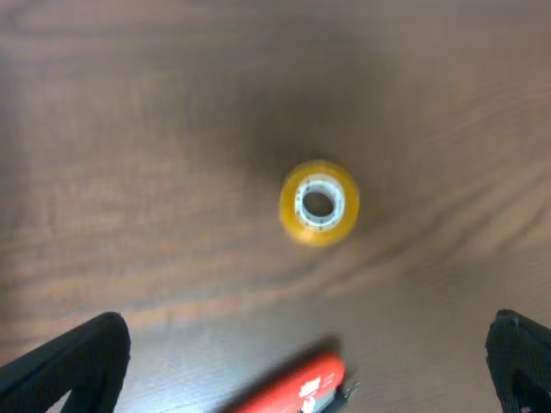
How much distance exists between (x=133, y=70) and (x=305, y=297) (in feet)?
0.694

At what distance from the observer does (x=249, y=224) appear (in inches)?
10.65

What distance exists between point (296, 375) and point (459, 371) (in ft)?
0.397

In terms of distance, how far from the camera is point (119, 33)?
291 millimetres

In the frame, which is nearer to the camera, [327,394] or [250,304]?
[327,394]

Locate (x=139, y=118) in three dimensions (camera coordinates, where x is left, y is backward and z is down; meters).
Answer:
(0.099, -0.280, -0.065)

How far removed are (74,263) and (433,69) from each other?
309 millimetres

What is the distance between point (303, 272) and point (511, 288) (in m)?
0.160

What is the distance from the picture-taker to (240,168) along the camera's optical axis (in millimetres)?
277

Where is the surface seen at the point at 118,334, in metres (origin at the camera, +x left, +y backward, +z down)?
(0.039, -0.095, 0.032)

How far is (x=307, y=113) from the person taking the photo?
287 millimetres

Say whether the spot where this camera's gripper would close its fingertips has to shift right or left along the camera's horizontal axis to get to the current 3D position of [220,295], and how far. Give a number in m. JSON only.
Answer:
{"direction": "left", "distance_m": 0.044}

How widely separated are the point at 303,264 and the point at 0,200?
212 millimetres

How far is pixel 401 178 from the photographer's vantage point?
0.922 feet

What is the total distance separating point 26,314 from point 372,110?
11.11 inches

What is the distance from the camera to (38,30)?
0.946 ft

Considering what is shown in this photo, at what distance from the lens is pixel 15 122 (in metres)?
0.275

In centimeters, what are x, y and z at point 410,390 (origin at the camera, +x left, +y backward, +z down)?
(-9.5, -25.5, 13.0)

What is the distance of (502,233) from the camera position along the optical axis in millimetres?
277

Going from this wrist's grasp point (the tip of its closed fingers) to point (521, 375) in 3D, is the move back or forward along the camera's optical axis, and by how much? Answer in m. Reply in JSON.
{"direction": "back", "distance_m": 0.019}

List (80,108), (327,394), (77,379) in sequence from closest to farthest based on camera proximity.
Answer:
(77,379) < (327,394) < (80,108)

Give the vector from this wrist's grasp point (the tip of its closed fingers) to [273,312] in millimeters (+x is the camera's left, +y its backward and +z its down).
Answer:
(8, -166, 39)

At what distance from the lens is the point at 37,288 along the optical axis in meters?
0.257

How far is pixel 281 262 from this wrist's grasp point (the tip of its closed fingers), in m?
0.172

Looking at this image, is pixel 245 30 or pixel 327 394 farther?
pixel 245 30

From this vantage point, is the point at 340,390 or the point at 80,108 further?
the point at 80,108

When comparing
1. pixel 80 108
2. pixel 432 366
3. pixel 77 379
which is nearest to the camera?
pixel 77 379
